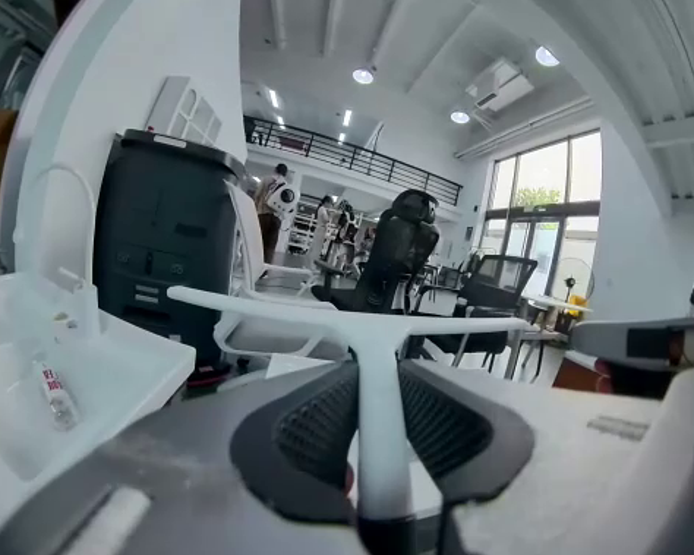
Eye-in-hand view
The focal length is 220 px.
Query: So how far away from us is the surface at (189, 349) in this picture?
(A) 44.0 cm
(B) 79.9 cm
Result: (A) 44.0 cm
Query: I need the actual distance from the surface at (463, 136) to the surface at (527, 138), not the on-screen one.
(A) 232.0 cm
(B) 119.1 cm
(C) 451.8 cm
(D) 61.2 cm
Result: (A) 232.0 cm
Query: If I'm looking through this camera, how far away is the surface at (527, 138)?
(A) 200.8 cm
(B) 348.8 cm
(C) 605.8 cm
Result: (B) 348.8 cm
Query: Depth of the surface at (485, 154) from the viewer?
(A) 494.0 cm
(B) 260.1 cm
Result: (A) 494.0 cm
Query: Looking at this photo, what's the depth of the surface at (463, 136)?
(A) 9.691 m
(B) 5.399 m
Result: (B) 5.399 m
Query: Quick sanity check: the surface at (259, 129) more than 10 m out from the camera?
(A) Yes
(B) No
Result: (B) No
